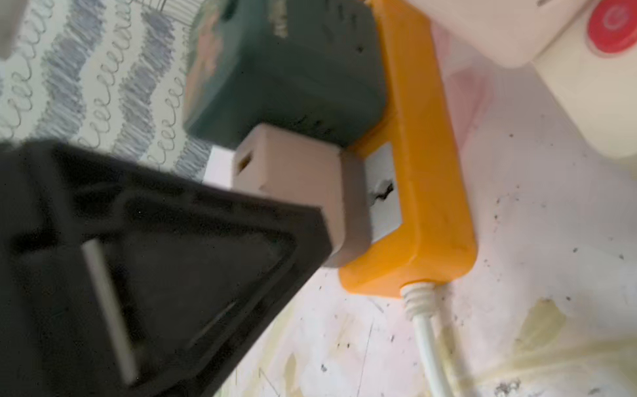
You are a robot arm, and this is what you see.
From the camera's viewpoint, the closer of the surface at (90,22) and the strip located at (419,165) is the strip located at (419,165).
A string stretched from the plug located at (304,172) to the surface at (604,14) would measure 4 inches.
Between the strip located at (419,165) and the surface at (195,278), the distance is 3 inches.
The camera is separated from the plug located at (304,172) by 6 inches.
